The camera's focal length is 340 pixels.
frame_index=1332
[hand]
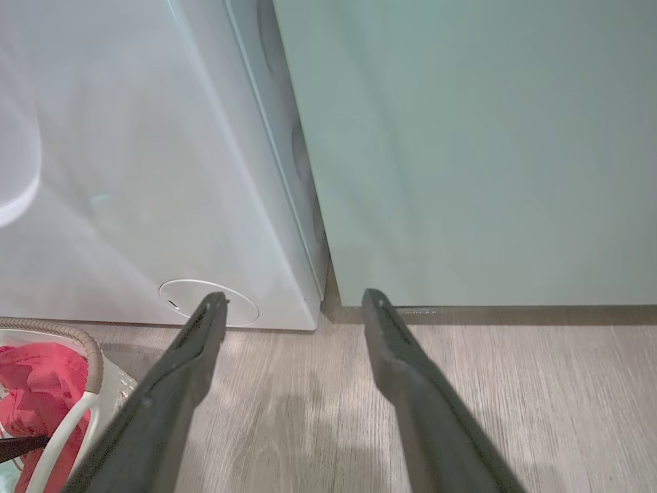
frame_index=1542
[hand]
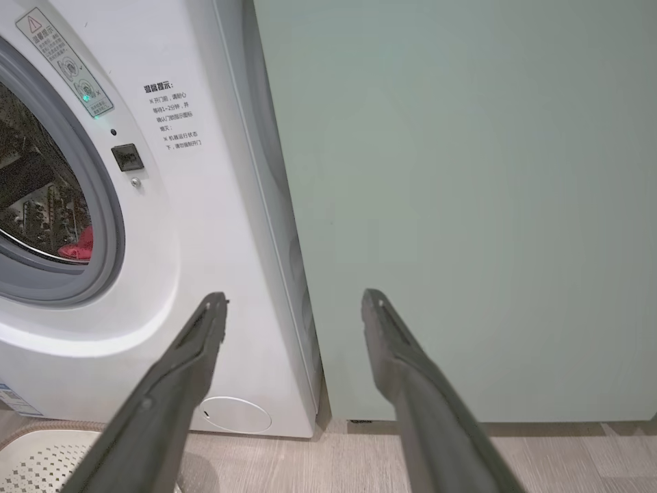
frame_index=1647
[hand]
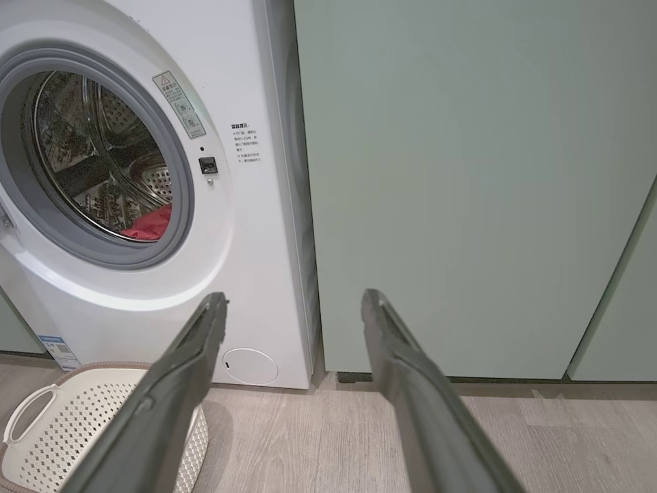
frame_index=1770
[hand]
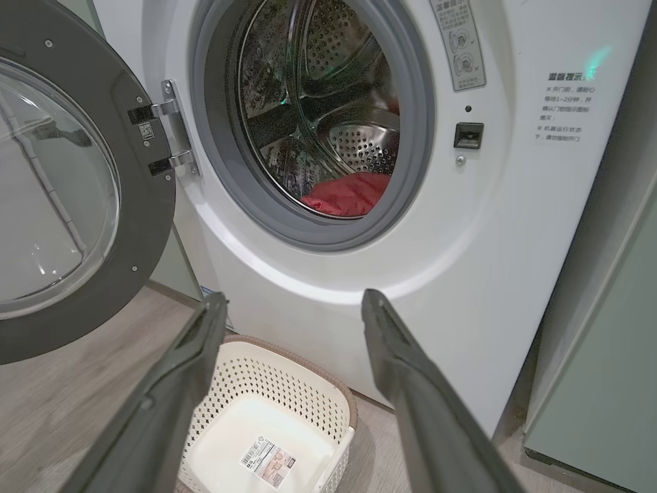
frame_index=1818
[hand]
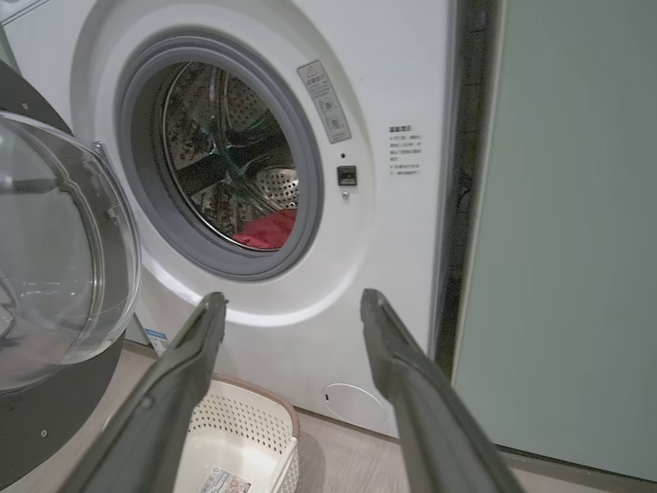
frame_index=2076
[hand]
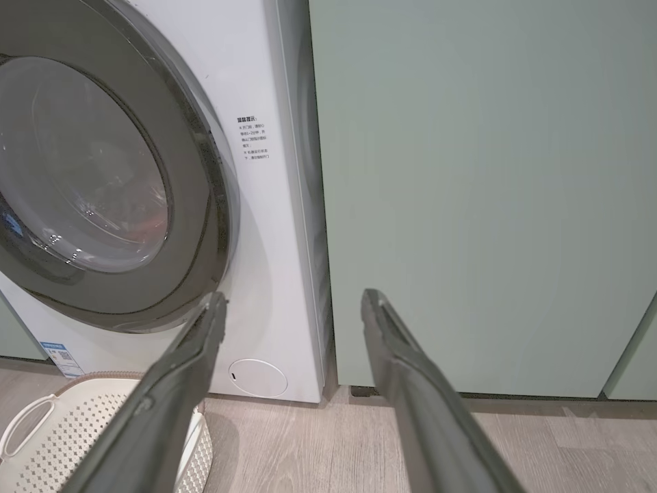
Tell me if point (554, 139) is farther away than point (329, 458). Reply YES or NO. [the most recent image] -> NO.
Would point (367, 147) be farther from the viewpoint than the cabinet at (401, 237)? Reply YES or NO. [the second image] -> NO.
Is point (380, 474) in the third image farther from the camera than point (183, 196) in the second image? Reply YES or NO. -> YES.
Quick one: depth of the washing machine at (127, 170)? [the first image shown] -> ~20.3 centimetres.
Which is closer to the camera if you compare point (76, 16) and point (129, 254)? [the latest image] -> Point (76, 16).
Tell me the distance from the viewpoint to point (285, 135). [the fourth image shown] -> ~70.4 centimetres.
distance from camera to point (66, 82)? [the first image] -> ~15.4 centimetres.
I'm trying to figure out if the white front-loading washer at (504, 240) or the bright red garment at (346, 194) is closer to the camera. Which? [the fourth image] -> The white front-loading washer.
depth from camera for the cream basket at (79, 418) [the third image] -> ~57.6 centimetres.
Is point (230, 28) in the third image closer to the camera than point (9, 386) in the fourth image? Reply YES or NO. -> YES.
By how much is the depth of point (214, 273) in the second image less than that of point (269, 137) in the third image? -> 7.9 centimetres.
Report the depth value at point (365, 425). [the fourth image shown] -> ~58.9 centimetres.
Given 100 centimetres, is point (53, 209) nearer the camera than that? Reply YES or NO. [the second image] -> YES.
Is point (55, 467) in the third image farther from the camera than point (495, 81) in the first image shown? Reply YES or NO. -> YES.
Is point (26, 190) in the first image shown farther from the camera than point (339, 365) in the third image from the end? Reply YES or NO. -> NO.
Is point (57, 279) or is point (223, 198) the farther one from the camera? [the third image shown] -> Point (57, 279).
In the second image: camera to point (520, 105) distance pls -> ~23.5 centimetres.
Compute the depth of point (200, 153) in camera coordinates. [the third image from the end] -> ~50.1 centimetres.
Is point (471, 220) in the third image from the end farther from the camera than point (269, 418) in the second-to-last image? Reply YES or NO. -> NO.
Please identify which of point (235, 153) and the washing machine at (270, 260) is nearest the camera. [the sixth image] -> Point (235, 153).
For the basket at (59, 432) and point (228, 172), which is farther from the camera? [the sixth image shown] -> The basket at (59, 432).
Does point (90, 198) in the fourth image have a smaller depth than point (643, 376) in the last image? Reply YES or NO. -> YES.
